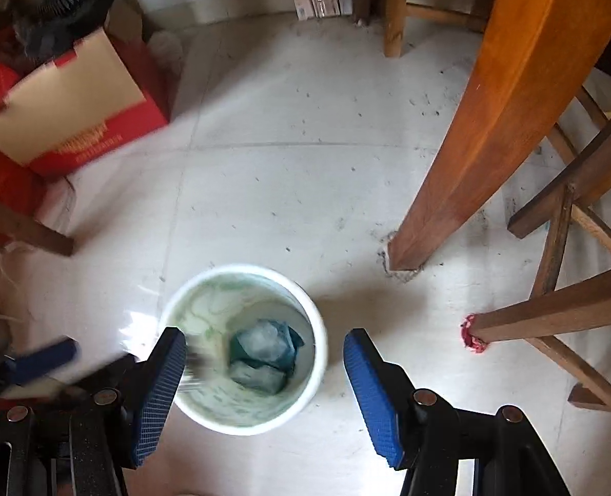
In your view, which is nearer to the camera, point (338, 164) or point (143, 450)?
point (143, 450)

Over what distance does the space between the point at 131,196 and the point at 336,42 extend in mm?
576

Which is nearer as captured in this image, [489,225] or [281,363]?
[281,363]

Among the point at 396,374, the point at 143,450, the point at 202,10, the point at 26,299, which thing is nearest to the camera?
the point at 143,450

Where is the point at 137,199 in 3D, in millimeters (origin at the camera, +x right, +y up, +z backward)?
(-321, 97, -545)

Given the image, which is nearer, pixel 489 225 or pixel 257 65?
pixel 489 225

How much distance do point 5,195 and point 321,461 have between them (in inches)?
32.33

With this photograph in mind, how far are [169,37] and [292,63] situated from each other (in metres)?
0.38

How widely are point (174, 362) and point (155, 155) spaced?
584 mm

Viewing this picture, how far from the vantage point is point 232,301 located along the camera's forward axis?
405 millimetres

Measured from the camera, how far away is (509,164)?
0.553 feet

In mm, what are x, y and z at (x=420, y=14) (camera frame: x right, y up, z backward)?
(257, 476, -490)

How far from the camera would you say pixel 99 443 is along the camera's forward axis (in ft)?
0.16

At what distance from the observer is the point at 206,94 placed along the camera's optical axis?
60.6 centimetres

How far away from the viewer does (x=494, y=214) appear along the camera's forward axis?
1.669ft

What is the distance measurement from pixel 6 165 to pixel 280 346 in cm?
69.3

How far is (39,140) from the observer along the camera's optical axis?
441mm

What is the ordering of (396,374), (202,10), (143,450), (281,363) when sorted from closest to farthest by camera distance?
(143,450) → (396,374) → (281,363) → (202,10)

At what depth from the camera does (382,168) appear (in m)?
0.54

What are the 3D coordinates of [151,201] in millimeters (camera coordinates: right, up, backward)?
(-288, 90, -541)

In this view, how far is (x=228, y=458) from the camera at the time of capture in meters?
0.42

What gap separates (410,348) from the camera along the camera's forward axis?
457mm

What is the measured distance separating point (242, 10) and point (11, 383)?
0.92 metres
